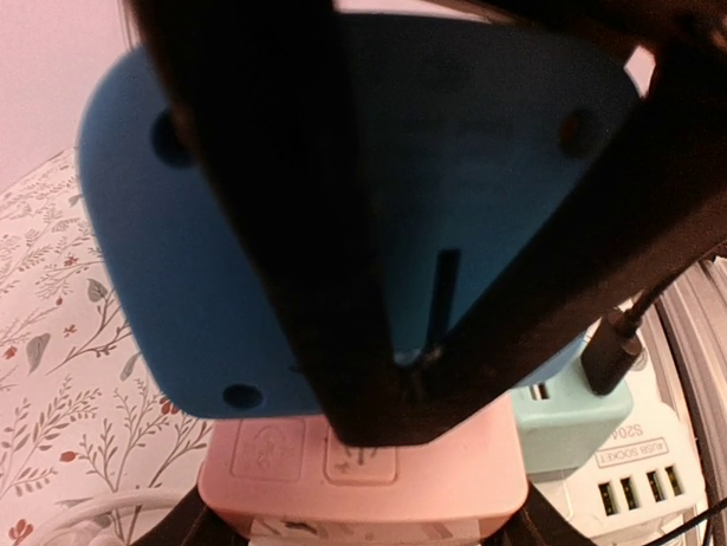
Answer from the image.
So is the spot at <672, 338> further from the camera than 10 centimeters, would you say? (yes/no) Yes
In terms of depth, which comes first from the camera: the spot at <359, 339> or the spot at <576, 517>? The spot at <359, 339>
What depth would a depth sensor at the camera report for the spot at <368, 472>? Roughly 6.3 centimeters
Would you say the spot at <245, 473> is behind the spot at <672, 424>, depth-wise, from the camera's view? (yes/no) No
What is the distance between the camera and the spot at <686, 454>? Roughly 10.5 centimeters
